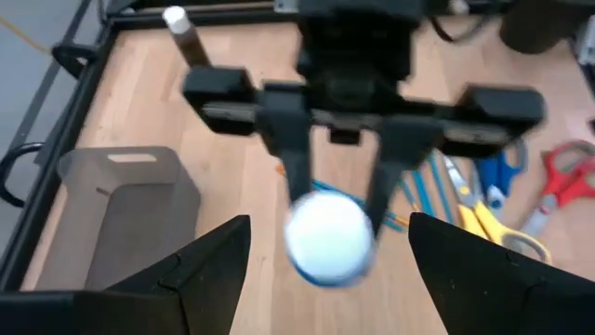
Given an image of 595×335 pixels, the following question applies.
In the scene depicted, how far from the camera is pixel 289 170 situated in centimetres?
15.5

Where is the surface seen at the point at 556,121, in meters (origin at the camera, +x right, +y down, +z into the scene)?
(0.338, -0.064, 0.391)

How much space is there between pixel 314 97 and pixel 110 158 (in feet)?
0.96

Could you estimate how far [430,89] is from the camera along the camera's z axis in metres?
0.42

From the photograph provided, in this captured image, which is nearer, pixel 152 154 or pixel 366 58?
pixel 366 58

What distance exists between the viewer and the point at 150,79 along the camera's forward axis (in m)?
0.47

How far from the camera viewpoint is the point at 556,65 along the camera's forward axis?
42.8 centimetres

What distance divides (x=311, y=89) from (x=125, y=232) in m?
0.33

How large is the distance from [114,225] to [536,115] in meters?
0.43

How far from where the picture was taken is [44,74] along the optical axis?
69.16 inches

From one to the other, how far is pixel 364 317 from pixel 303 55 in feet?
0.90

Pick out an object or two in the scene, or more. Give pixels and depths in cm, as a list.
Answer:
- blue paint bottle [327,237]: 9.4 cm

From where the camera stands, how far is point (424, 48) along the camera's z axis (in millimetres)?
457

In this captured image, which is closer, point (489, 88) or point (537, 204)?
point (489, 88)

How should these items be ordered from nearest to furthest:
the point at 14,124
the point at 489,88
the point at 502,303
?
1. the point at 502,303
2. the point at 489,88
3. the point at 14,124

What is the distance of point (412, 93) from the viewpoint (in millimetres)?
425

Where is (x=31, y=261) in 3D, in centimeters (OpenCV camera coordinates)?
(-32.9, 11.2, 36.5)

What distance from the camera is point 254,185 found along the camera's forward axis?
386mm
